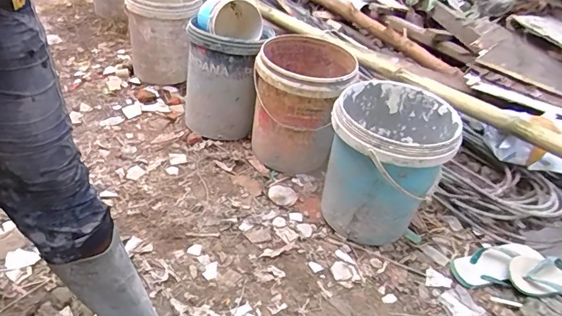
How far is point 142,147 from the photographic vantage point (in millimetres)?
1469

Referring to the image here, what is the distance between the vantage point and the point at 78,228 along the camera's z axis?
0.667 meters

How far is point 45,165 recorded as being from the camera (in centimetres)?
57.7

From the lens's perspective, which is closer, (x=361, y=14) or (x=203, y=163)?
(x=203, y=163)

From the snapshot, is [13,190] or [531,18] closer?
[13,190]

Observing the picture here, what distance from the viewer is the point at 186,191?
1318 mm

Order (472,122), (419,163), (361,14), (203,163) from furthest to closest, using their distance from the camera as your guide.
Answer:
(361,14), (472,122), (203,163), (419,163)

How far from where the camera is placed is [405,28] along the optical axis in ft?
7.386

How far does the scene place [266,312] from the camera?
1.029m

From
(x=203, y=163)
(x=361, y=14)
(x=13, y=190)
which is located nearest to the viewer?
(x=13, y=190)

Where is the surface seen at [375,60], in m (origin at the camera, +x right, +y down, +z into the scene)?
(0.382, -0.401, 1.826)

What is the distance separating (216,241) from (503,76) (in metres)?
1.356

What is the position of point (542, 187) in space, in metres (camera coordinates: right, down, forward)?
(0.822, 0.093, 1.456)

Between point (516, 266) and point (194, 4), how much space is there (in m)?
1.399

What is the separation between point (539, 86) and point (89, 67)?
1.855 metres

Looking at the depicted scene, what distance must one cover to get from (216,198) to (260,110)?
0.314 m

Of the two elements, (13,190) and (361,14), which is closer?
(13,190)

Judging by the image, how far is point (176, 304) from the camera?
100.4cm

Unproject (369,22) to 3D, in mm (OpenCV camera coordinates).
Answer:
(460, -718, 2347)

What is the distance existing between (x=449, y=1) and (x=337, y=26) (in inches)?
27.22

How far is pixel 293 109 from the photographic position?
1.278 m

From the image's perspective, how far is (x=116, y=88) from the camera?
5.754 ft

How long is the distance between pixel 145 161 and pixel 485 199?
3.540 feet
